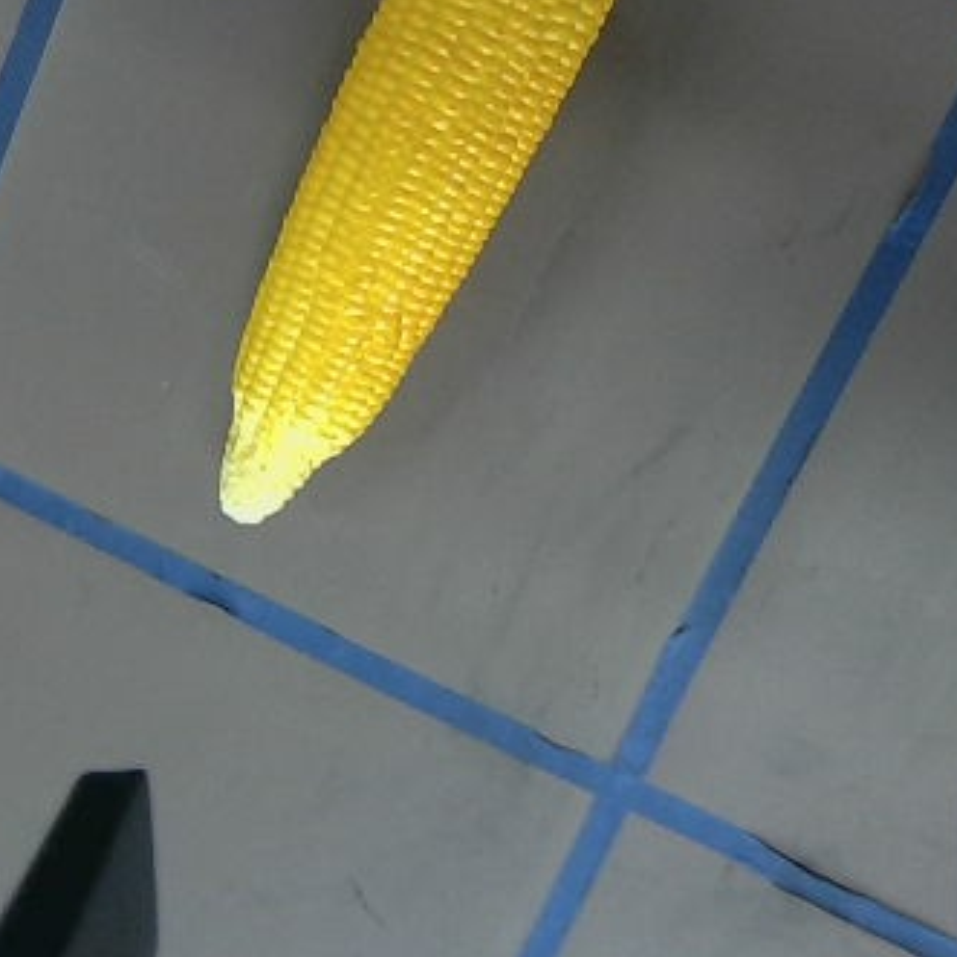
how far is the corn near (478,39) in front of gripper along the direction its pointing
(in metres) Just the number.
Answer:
0.164
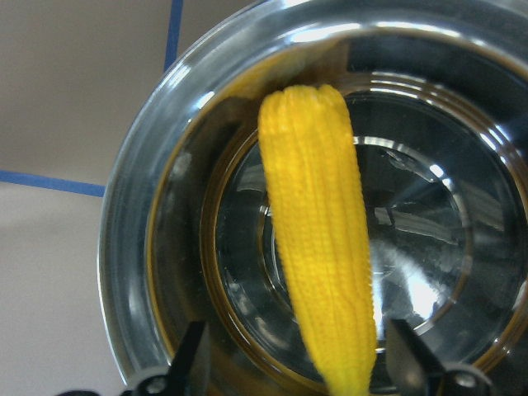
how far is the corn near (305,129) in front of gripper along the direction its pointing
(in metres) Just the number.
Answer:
0.044
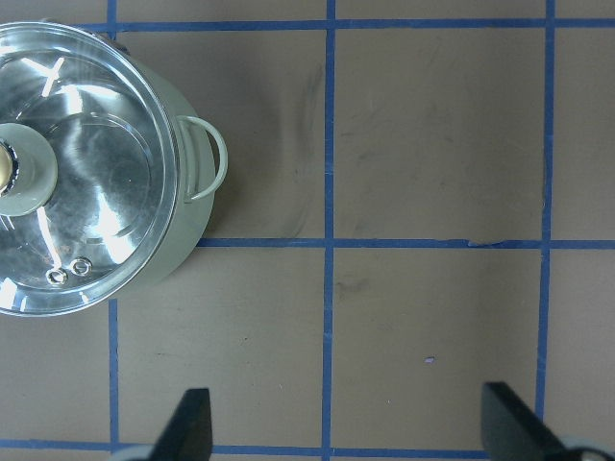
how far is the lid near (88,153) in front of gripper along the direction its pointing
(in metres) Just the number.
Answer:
0.250
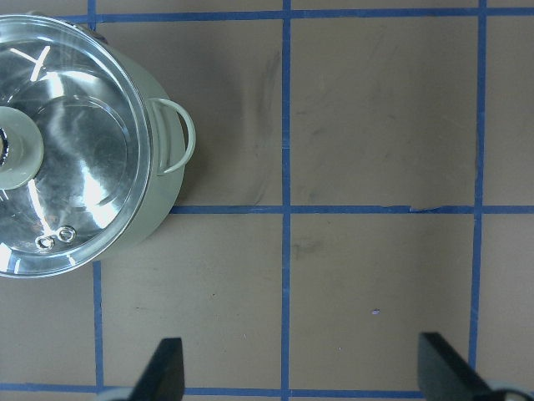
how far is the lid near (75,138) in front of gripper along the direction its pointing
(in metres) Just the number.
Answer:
0.240
